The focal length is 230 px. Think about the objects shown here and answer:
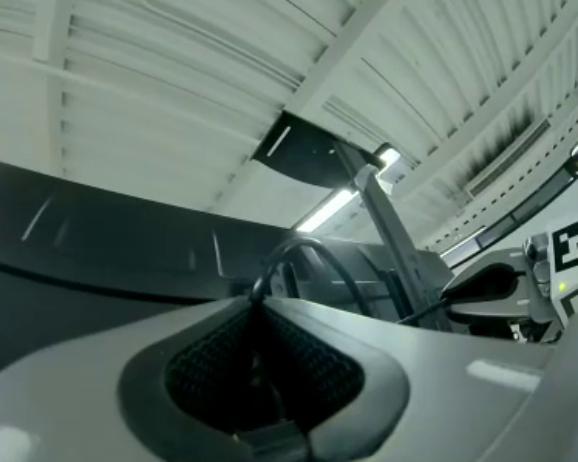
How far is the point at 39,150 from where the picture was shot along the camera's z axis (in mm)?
976

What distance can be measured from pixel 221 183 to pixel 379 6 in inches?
67.60

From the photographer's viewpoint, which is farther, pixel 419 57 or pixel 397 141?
pixel 397 141

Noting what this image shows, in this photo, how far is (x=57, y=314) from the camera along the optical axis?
0.122 meters

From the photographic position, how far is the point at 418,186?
240.2cm

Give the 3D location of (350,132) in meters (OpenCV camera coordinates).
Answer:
(0.514, -0.781, 1.772)

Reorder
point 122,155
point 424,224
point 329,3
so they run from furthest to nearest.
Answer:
point 424,224 → point 122,155 → point 329,3

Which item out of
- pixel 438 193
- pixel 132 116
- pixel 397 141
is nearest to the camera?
pixel 132 116

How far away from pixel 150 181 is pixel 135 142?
1.380 ft

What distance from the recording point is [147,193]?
1833 mm

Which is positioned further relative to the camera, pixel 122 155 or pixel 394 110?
pixel 394 110

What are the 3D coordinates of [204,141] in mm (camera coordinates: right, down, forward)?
(-609, -646, 1534)

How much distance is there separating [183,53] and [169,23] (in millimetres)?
182

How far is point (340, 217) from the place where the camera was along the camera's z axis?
2.990 metres

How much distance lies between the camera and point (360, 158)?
0.365 metres

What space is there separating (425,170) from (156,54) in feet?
8.642

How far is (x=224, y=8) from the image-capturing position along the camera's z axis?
0.815 metres

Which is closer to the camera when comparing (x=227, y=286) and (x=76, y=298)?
(x=76, y=298)

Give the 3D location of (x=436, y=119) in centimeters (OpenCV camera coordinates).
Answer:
(140.6, -95.8, 187.0)

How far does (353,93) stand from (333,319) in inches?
68.90

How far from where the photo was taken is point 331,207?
1857 mm

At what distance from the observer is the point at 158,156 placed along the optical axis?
1534 mm

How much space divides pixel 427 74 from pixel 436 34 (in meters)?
0.317
